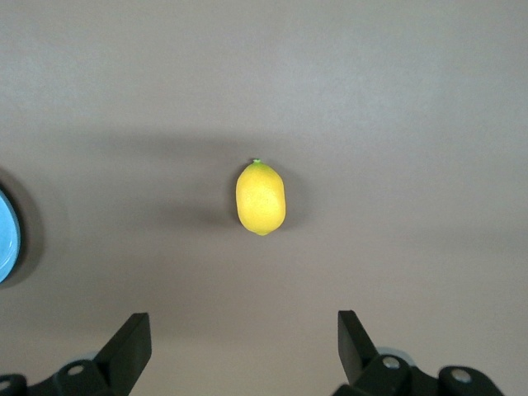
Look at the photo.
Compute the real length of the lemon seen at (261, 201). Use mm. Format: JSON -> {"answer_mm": 88}
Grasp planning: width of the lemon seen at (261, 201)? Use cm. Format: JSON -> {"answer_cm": 5.6}
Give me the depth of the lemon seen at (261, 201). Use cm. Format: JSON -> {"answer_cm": 35.9}
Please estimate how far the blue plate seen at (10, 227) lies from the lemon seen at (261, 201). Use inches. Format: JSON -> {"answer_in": 13.3}
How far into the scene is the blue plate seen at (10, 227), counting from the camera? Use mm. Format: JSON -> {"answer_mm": 417}
